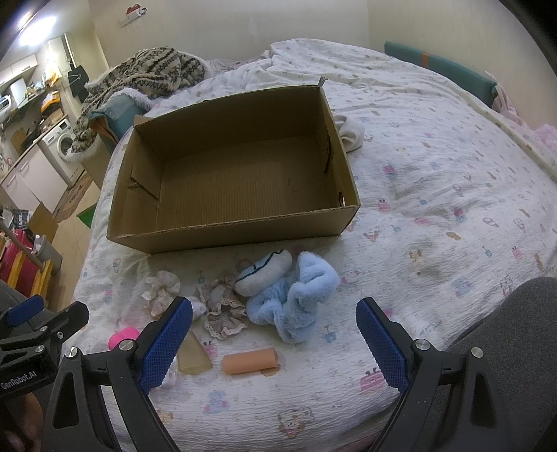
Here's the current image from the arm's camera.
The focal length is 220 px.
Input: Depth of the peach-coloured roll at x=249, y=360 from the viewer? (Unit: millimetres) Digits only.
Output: 171
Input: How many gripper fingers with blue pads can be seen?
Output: two
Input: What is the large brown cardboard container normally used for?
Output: holding or storing things
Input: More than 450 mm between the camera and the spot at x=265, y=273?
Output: no
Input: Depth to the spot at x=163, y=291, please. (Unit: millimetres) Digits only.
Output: 220
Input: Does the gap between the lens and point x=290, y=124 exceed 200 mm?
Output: yes
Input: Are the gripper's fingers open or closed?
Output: open
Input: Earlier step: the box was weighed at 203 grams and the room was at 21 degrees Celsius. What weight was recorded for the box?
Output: 203 grams
